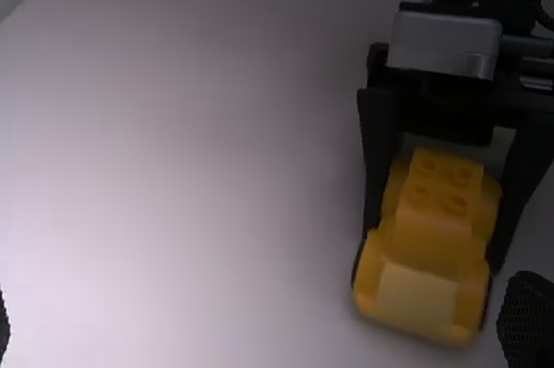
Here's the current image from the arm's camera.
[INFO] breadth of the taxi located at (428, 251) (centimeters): 5
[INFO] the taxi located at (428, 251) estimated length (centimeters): 9
